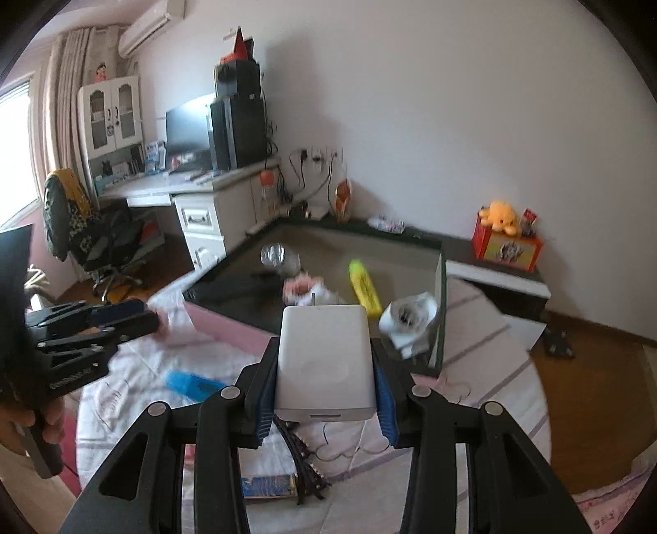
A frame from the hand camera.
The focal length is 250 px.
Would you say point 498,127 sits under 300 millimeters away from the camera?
no
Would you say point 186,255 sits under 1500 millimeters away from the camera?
no
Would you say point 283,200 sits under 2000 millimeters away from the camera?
yes
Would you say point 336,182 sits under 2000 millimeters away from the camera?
yes
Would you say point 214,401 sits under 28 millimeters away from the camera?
no
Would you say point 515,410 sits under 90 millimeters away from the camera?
no
